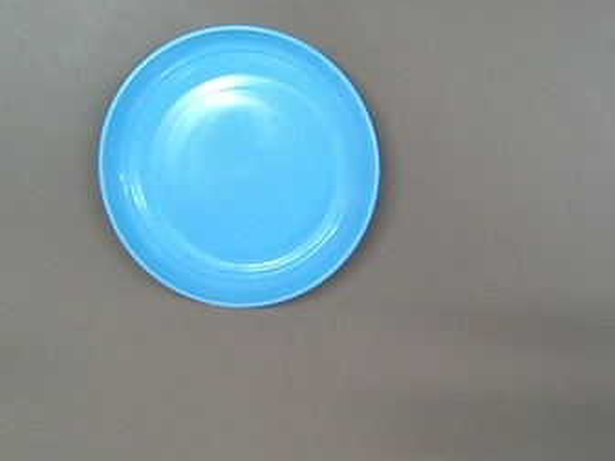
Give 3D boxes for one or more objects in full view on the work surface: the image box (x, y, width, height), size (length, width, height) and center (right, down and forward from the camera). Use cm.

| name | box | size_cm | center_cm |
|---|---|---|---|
| blue plate | [99, 26, 280, 281] | [19.5, 19.4, 1.7] | [-4.9, -4.4, 52.2] |

